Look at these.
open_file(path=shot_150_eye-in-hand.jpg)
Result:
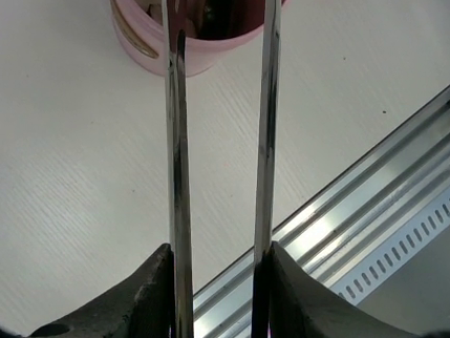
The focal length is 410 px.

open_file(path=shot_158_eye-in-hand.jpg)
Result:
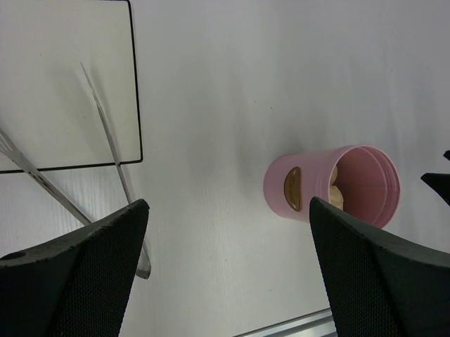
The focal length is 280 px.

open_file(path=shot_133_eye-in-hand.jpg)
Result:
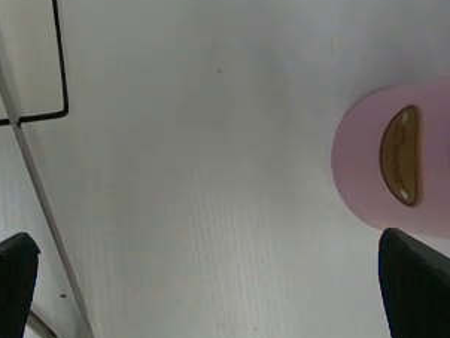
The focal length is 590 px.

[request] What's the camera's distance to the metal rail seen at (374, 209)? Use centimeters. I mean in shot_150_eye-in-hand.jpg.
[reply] about 43.4 cm
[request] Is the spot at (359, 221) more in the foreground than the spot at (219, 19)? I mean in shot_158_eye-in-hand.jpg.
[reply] yep
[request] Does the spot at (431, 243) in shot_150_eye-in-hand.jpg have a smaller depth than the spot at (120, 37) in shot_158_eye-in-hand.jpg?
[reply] nope
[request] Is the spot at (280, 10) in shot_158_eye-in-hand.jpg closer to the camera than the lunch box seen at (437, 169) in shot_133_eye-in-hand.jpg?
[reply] nope
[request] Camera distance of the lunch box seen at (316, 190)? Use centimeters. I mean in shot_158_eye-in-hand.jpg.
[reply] about 30.9 cm
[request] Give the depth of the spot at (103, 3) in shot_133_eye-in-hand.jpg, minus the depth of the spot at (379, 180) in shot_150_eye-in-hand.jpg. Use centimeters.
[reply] -6.0 cm
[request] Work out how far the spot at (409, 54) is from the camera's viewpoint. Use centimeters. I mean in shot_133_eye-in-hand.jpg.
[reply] about 43.7 cm
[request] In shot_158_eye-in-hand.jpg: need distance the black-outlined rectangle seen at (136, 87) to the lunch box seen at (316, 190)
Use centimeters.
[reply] about 27.0 cm
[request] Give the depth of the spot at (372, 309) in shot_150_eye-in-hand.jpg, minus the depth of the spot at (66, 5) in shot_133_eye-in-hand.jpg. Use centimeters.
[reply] 8.2 cm
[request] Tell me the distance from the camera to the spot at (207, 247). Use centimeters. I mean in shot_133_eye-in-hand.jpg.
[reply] about 39.0 cm
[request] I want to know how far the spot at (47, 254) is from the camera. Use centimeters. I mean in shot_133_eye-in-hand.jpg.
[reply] about 36.0 cm
